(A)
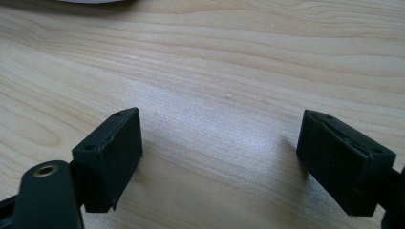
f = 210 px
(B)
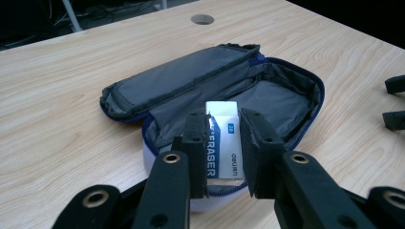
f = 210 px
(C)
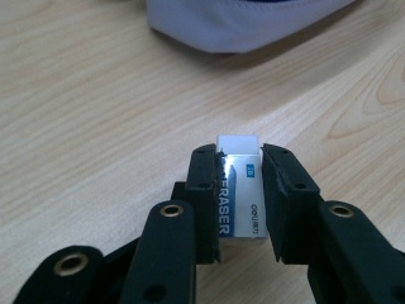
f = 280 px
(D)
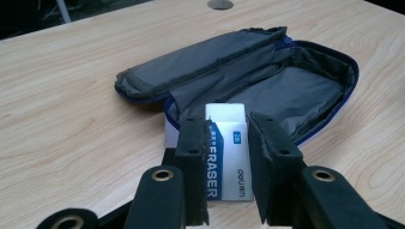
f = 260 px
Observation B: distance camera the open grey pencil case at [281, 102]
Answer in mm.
About 270 millimeters.

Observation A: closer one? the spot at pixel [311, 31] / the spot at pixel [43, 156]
The spot at pixel [43, 156].

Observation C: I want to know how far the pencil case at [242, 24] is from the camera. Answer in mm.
About 143 millimeters.

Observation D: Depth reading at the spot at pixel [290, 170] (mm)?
About 75 millimeters.

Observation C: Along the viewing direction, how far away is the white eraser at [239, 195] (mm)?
About 98 millimeters.

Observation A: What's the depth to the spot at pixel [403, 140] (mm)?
About 105 millimeters.

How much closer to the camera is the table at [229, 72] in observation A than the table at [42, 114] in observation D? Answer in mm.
162 millimeters.

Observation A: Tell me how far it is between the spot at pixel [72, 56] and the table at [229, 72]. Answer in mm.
About 99 millimeters.

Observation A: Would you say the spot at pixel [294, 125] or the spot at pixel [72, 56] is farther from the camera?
The spot at pixel [72, 56].

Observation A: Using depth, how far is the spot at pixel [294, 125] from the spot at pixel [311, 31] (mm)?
About 76 millimeters.

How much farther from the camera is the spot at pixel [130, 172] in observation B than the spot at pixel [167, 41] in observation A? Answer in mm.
75 millimeters.

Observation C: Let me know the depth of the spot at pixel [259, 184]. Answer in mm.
About 102 millimeters.

